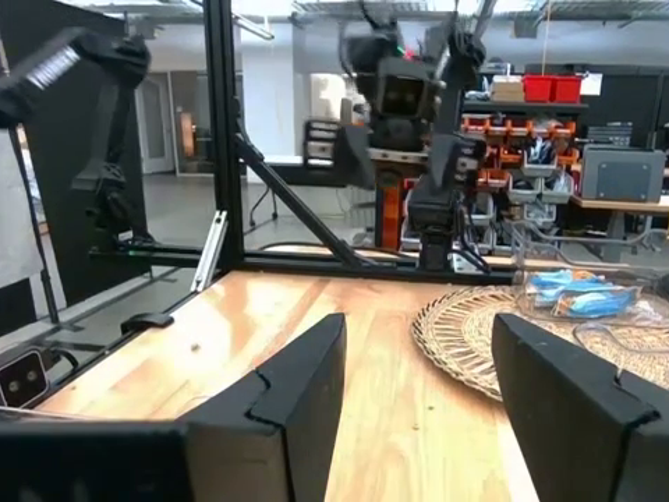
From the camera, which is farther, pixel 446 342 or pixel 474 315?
pixel 474 315

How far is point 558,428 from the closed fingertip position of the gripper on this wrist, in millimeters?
40

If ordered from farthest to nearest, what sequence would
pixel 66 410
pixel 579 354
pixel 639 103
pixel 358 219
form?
pixel 639 103 > pixel 358 219 > pixel 66 410 > pixel 579 354

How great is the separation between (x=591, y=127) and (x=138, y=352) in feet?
16.357

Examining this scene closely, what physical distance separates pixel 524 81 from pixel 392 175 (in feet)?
7.183

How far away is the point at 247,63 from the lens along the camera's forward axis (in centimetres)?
526.6

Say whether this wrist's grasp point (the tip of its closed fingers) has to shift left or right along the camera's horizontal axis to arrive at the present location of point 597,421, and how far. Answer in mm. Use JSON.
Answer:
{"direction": "right", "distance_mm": 17}

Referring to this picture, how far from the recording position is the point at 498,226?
7.831ft

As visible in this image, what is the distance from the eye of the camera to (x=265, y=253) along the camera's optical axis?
88.1cm

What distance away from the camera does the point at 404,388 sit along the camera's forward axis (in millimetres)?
450

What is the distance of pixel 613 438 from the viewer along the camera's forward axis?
58 millimetres

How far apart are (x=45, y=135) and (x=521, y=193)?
7.156 ft

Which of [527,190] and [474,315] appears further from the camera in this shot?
[527,190]

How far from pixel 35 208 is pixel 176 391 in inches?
77.36

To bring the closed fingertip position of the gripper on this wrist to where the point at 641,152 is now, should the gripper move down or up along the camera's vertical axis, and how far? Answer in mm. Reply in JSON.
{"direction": "up", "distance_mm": 502}

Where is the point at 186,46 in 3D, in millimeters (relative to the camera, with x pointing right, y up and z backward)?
(-1582, 2199, -5015)

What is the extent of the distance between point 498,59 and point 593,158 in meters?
3.059

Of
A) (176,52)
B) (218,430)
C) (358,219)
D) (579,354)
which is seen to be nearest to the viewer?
(218,430)

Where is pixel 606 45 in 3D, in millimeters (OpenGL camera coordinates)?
(2827, 2138, -4402)

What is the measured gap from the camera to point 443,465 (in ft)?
1.131

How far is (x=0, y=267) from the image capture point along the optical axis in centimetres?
206.2

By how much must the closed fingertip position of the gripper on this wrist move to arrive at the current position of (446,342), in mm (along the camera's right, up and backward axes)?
(114, -91, -424)

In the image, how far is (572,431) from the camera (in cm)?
6.9

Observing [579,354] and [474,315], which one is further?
[474,315]

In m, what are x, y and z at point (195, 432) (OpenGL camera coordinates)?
(-0.011, -0.015, -0.038)

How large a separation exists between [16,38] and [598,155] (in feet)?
8.737

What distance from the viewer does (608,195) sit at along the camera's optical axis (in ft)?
7.005
